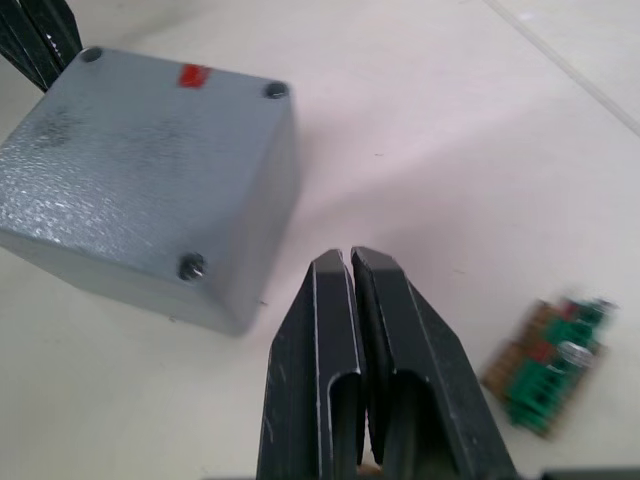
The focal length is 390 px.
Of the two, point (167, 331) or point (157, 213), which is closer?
point (157, 213)

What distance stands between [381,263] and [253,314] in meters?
0.081

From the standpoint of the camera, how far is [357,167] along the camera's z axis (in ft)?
0.585

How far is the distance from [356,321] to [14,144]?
0.397ft

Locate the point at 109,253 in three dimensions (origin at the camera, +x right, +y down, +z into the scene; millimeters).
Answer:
(-57, 4, 104)

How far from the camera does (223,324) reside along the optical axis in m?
0.135

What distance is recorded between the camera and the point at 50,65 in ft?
0.500

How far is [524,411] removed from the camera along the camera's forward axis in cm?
12.5

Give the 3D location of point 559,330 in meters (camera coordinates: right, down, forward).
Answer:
(0.084, 0.033, 0.136)

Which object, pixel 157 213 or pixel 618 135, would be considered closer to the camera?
pixel 157 213

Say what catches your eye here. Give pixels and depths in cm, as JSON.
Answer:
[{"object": "circuit board", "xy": [551, 365], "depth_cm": 13.0}, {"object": "box", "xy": [131, 190], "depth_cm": 11.3}]

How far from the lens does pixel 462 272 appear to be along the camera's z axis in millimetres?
157

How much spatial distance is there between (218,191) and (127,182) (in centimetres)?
2.7

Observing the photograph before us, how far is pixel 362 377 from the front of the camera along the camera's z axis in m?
0.061

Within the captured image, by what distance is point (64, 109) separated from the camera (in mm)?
126

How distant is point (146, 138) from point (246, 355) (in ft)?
0.276

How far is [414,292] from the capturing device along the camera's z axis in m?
0.073

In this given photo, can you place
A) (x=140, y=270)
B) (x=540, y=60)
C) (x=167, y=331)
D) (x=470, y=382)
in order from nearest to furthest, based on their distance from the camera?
1. (x=470, y=382)
2. (x=140, y=270)
3. (x=167, y=331)
4. (x=540, y=60)
